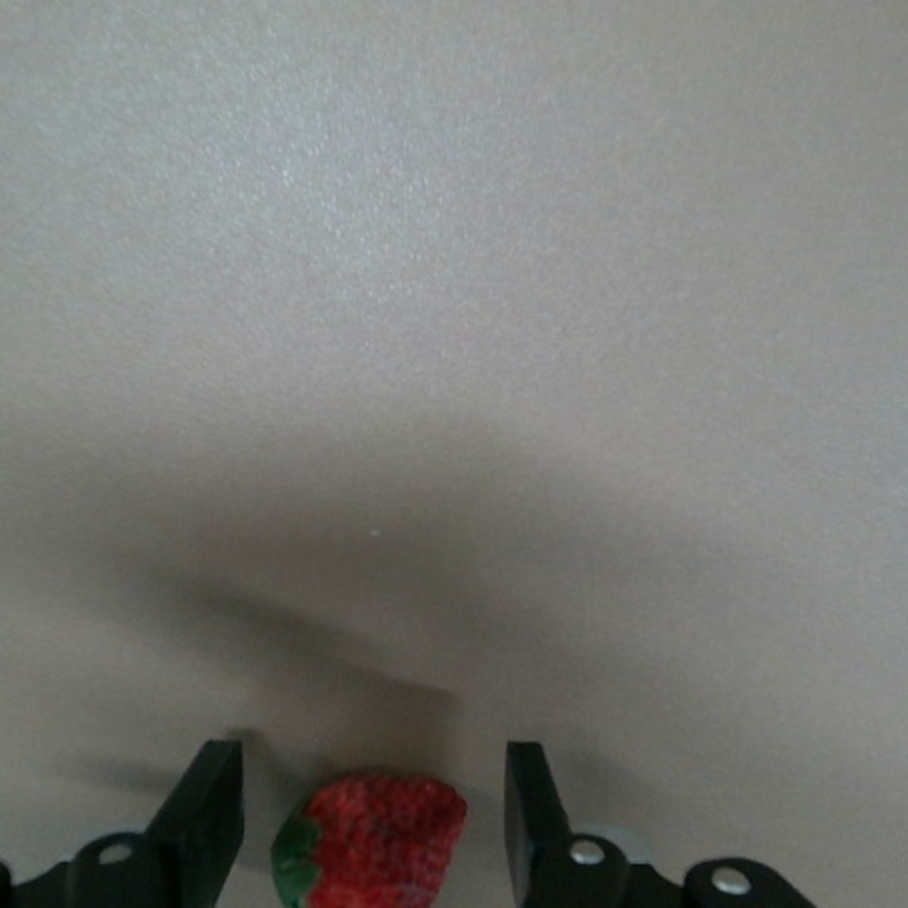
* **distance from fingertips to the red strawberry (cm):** 1.7
